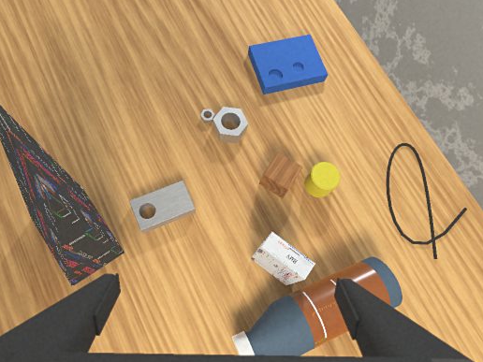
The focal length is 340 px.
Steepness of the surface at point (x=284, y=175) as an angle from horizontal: 0 degrees
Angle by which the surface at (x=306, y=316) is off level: 10 degrees
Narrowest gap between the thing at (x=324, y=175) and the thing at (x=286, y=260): 9cm
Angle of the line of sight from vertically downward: 22 degrees
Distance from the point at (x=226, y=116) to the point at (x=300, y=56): 14cm
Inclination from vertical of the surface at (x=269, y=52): 90 degrees
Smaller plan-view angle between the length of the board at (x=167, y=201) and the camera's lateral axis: 25 degrees
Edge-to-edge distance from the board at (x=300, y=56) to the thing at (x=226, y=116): 5cm
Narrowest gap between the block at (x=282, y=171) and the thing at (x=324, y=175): 1cm
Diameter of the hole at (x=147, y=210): 2cm
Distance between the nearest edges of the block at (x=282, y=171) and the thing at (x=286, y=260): 7cm
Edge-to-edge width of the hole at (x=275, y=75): 2cm
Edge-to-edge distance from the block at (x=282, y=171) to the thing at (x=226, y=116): 5cm
